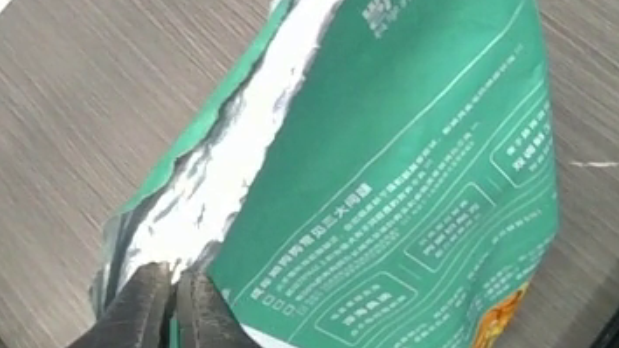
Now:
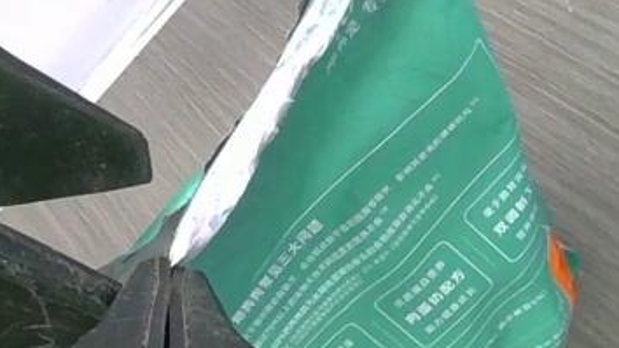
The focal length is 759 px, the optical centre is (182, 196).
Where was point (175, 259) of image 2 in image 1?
moved
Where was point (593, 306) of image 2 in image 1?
hidden
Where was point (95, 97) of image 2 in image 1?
out of view
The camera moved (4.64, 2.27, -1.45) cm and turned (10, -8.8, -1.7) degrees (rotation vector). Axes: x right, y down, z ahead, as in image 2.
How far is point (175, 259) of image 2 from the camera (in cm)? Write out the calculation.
Same point in image 1: it moved, so can't triangulate
Depth by eye ~ 14.5 cm
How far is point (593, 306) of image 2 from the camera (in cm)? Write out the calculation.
Same point in image 1: hidden, so can't triangulate
Depth by eye ~ 41.3 cm
